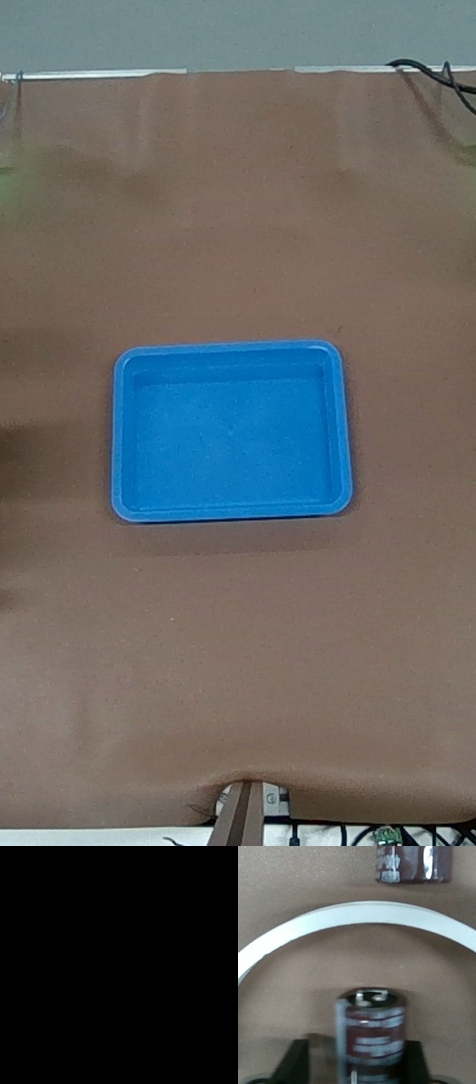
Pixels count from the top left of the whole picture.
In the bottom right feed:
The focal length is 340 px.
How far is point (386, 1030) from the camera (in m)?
0.132
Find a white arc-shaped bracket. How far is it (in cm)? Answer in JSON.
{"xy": [383, 914], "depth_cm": 12.6}
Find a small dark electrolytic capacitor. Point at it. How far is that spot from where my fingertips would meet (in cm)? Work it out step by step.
Where the fingertips would meet: at (356, 1070), depth ≈ 16.4 cm
Small dark electrolytic capacitor: at (371, 1048), depth ≈ 13.2 cm
Ahead = object depth - fingertip depth = 13.2 - 16.4 = -3.2 cm
Right of the fingertips ≈ 0.8 cm
Down from the fingertips ≈ -2.1 cm
Distance = sqrt(ahead^2 + right^2 + down^2) = sqrt((-3.2)^2 + 0.8^2 + (-2.1)^2) = 3.9 cm
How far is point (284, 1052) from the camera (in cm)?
16.4
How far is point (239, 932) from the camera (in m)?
0.152
